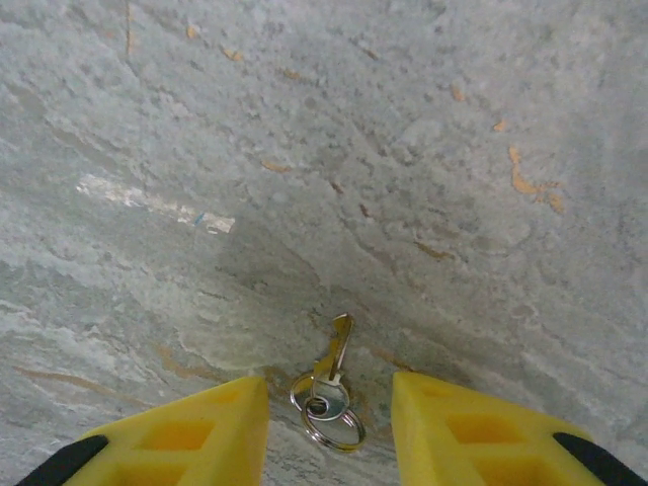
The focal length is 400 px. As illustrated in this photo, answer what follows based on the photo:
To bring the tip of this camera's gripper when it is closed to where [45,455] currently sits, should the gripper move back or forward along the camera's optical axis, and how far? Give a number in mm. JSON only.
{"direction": "forward", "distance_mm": 21}

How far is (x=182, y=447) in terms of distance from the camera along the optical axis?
0.073 metres

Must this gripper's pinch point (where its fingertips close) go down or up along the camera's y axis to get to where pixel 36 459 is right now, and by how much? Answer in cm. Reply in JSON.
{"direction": "down", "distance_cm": 2.8}

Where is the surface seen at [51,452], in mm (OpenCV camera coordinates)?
(-79, 60, 113)

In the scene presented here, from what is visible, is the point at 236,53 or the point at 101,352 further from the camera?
the point at 101,352

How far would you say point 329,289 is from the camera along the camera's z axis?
8.4cm

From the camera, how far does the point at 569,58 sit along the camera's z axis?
6.4 cm

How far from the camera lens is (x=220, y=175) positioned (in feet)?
0.254

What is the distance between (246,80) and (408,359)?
0.221ft

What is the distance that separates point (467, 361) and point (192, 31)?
0.086 m

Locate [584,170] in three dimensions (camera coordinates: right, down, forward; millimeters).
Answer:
(47, -13, 71)

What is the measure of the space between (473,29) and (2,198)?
98mm

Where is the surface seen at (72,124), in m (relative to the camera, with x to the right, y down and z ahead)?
(-0.049, -0.023, 0.076)

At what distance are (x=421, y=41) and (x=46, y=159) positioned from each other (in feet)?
0.249

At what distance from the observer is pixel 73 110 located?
2.95 inches

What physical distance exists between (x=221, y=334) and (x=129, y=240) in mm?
29

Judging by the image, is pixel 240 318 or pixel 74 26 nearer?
pixel 74 26

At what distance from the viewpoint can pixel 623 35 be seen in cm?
6.2

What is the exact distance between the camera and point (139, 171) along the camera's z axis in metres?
0.078

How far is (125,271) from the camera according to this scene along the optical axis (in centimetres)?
8.8

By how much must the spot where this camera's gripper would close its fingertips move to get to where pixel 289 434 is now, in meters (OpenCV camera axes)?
(-0.010, 0.014, 0.009)

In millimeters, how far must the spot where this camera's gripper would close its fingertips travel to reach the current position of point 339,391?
3

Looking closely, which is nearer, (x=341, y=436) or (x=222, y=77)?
(x=222, y=77)

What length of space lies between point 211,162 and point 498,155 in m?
0.054

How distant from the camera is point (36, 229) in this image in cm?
8.6
